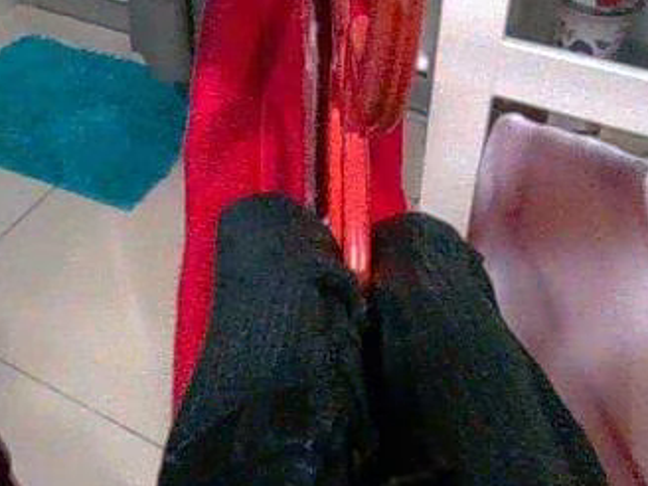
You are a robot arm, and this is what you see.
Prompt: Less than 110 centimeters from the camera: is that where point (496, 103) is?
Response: yep

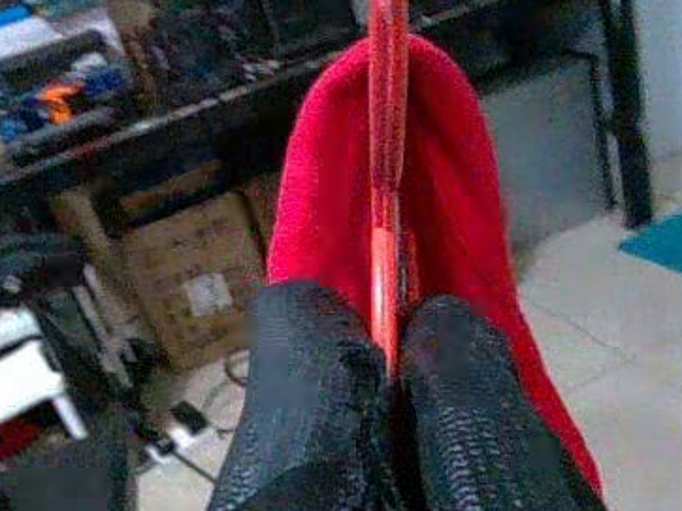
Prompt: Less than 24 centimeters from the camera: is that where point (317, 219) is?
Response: yep

